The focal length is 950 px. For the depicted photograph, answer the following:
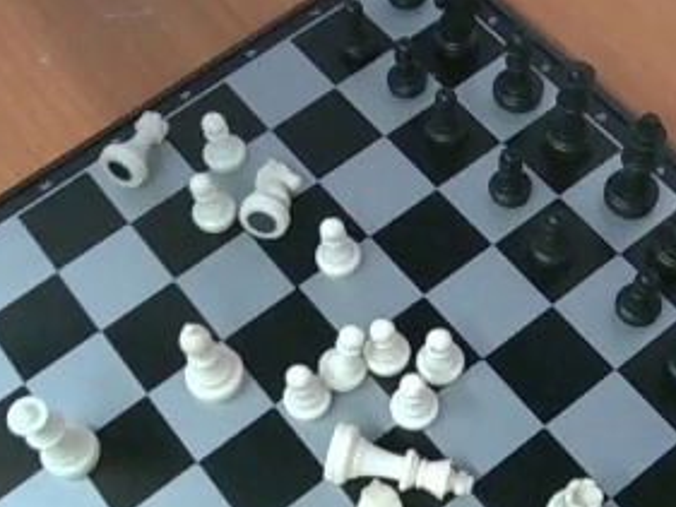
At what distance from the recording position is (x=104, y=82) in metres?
0.419

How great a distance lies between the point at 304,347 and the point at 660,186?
0.465 ft

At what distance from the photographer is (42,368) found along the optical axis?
335mm

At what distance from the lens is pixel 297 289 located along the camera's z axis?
33.8 cm

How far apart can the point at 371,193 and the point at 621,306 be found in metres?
0.101

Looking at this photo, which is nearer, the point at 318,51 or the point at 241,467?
the point at 241,467

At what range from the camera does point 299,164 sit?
36.5 centimetres

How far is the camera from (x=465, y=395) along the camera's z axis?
0.310 m

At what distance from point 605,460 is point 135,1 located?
0.289 metres

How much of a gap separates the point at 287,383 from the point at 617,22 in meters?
0.219

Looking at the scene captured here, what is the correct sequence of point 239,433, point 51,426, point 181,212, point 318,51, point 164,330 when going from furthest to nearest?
point 318,51, point 181,212, point 164,330, point 239,433, point 51,426

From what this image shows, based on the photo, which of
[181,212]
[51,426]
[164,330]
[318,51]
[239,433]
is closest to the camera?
[51,426]

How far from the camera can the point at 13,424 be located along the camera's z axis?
0.297 meters

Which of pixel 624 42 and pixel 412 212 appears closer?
pixel 412 212

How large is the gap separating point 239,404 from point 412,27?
0.172 m

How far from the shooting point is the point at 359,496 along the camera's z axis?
29.7 cm

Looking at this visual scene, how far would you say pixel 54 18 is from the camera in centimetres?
44.2

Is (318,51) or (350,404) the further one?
(318,51)

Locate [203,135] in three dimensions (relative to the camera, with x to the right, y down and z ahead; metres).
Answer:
(-0.051, -0.044, 0.378)

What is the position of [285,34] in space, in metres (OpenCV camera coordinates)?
(-0.021, -0.087, 0.400)

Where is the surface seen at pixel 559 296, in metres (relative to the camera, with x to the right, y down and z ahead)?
(0.077, 0.015, 0.324)

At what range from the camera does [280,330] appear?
0.331 meters

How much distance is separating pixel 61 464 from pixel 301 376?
86mm
